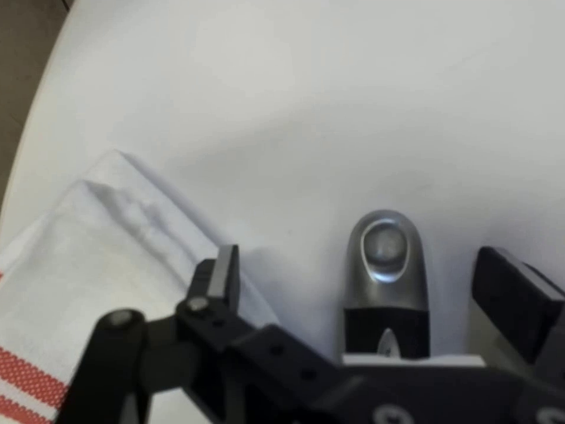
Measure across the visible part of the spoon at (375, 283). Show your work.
True size ≈ 2.8 cm
Edge pixels: (346, 283), (426, 283)
Size in pixels = 426 − 346 = 80 px
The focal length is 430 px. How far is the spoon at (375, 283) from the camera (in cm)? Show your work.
Distance = focal length × true size / size in pixels = 430 × 2.8 / 80 = 15.1 cm
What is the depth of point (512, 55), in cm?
15.4
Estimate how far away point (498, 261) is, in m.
0.146
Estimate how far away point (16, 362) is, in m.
0.173
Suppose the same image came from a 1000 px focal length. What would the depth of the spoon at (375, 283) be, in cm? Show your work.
Distance = focal length × true size / size in pixels = 1000 × 2.8 / 80 = 35.0 cm
